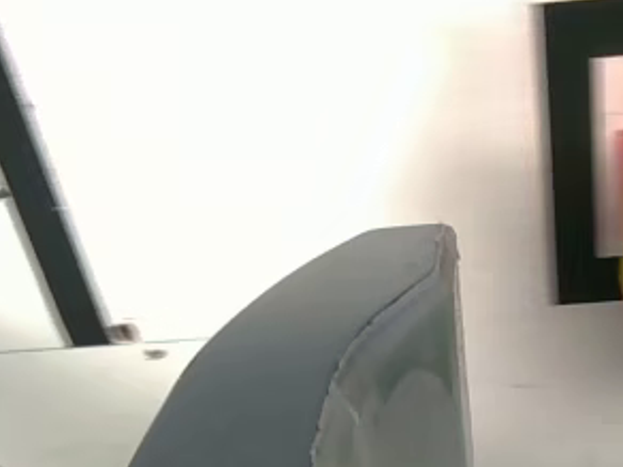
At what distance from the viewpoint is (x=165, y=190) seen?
30.4 centimetres

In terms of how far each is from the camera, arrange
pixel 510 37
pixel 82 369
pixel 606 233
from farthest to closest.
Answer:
pixel 82 369
pixel 606 233
pixel 510 37

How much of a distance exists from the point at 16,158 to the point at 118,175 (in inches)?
1.40

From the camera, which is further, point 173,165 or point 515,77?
point 173,165

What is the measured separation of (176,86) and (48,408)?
153mm

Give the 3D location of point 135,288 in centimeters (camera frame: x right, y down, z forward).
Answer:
(-6.4, 2.1, 32.4)

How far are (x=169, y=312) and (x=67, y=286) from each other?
39 mm

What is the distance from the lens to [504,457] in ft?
1.073

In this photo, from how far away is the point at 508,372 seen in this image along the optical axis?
309 mm

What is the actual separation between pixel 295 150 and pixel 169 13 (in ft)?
0.187

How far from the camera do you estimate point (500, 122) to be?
0.270 meters

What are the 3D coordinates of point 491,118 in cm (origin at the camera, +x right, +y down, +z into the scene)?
(5.9, -3.8, 27.0)

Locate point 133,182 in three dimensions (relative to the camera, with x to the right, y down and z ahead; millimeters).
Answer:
(-60, -17, 305)

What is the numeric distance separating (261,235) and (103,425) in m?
0.116

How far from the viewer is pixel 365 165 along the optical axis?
11.24 inches

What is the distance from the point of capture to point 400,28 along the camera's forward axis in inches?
10.41

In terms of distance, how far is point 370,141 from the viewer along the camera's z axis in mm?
282

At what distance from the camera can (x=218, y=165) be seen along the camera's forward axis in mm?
296

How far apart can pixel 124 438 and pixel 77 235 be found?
9.3 centimetres

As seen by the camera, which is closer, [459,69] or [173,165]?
[459,69]

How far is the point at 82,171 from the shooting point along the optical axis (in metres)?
0.307

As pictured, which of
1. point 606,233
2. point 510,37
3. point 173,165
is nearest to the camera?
point 510,37

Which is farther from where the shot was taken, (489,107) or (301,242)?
(301,242)
